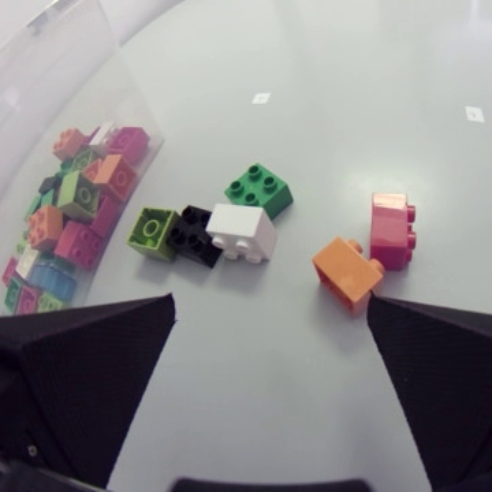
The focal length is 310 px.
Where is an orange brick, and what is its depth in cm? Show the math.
Location: (347, 269)
Endpoints: (331, 289), (363, 257)
Apparent size = sqrt((363 - 331)^2 + (289 - 257)^2) = 45 px
Real size: about 2.2 cm
Distance = focal length * real size / apparent size = 310 * 2.2 / 45 = 15.2 cm
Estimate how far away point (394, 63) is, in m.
0.26
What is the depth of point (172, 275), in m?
0.21
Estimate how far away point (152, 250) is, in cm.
20.0
